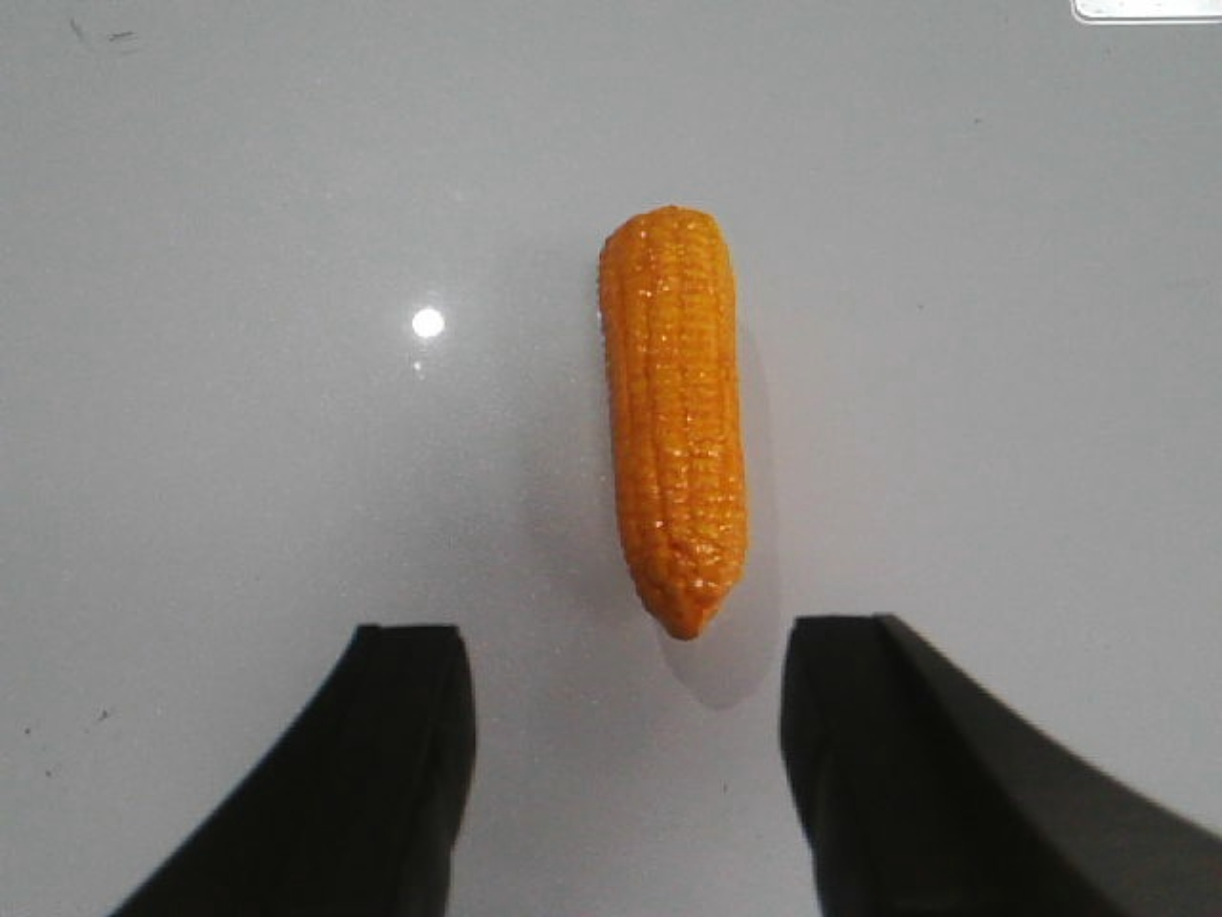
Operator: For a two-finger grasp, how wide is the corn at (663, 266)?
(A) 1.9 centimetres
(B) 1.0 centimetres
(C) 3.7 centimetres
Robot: C
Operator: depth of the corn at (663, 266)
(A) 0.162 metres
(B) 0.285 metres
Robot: B
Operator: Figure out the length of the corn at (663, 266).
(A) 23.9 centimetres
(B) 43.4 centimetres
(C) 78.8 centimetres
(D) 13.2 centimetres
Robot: D
